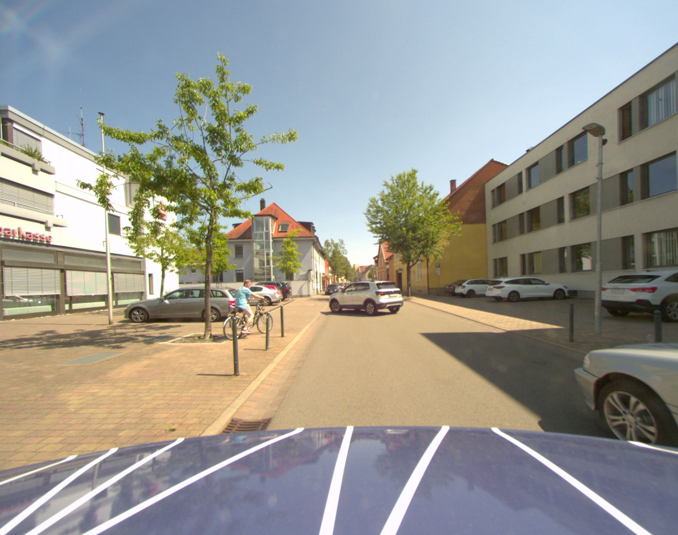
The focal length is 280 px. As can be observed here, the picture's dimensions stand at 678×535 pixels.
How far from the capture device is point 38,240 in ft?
45.6

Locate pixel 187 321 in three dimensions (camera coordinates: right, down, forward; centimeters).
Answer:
(-601, 217, 1146)

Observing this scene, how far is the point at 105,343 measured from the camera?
8321mm

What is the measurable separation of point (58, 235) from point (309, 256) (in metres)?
23.0

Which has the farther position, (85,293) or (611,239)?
(85,293)

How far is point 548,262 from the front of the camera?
19.1 metres

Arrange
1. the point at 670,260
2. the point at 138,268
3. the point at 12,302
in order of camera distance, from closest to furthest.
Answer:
the point at 670,260 → the point at 12,302 → the point at 138,268

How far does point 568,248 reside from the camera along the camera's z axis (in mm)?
17401

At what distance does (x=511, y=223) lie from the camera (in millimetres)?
23511

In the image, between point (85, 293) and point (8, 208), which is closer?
point (8, 208)

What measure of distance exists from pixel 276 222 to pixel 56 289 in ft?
80.2

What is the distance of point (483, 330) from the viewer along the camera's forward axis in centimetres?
887

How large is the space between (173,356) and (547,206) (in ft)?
76.1

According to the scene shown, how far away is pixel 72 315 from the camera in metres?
15.3

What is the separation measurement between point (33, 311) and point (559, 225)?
29.4 metres

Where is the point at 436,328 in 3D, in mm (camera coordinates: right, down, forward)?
(3292, 2063, 9212)

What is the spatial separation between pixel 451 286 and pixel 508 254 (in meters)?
5.75

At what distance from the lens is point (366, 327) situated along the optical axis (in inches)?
390

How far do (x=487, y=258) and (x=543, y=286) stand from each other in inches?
473

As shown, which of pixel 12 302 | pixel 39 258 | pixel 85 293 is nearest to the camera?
pixel 12 302

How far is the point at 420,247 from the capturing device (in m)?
27.4

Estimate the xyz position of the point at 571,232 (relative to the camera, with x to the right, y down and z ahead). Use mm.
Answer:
(14573, -2142, 17180)

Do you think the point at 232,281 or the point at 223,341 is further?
the point at 232,281
